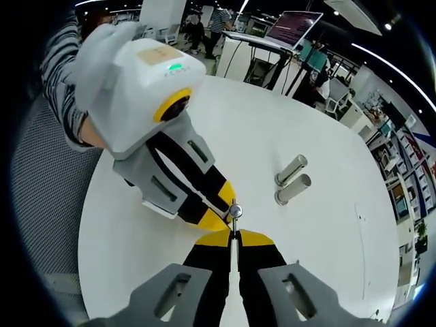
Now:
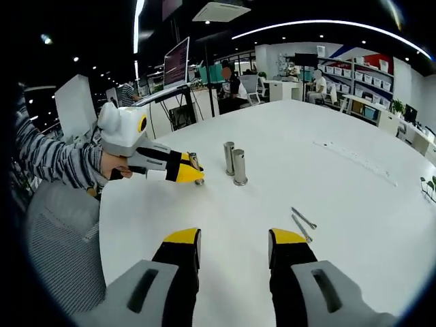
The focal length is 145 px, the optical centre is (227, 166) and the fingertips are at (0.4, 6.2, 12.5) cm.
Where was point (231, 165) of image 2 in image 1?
[286, 176]
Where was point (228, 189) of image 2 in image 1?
[267, 197]
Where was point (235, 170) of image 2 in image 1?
[286, 186]
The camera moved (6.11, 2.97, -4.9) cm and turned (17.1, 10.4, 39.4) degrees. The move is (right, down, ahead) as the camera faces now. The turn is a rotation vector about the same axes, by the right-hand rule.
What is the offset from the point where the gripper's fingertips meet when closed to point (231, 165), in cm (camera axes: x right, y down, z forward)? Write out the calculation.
In image 1: (286, 176)
Lens distortion: too large to triangulate
Estimated depth ≈ 27.7 cm
Right of the camera = (x - centre x) × depth / focal length = (231 - 227) × 27.7 / 145 = 0.8 cm
Down from the camera = (y - centre y) × depth / focal length = (165 - 166) × 27.7 / 145 = -0.2 cm
From the fingertips = (right, down, depth) - fingertips = (0.8, -0.2, 27.7) - (0.4, 6.2, 12.5) = (0.4, -6.4, 15.2) cm
Between the fingers? no
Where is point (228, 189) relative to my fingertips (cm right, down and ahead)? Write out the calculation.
In image 1: (267, 197)
Lens distortion: small
Corrected for the turn = (267, 197) rotated by (-17.1, -10.4, -39.4) degrees = (269, 214)
Shift in x = 269 - 228 = 41 px
Pixels from centre = 269 - 227 = 42 px
Depth = (focal length × move right - pixels from centre × move ahead) / shift = (145 × 6.11 - 42 × (-4.9)) / 41 = (885.95 - (-205.8)) / 41 = 1091.75 / 41 = 26.6 cm
Right of the camera = (x - centre x) × depth / focal length = (228 - 227) × 26.6 / 145 = 0.2 cm
Down from the camera = (y - centre y) × depth / focal length = (189 - 166) × 26.6 / 145 = 4.2 cm
From the fingertips = (right, down, depth) - fingertips = (0.2, 4.2, 26.6) - (0.4, 6.2, 12.5) = (-0.2, -2.0, 14.1) cm
Between the fingers? no
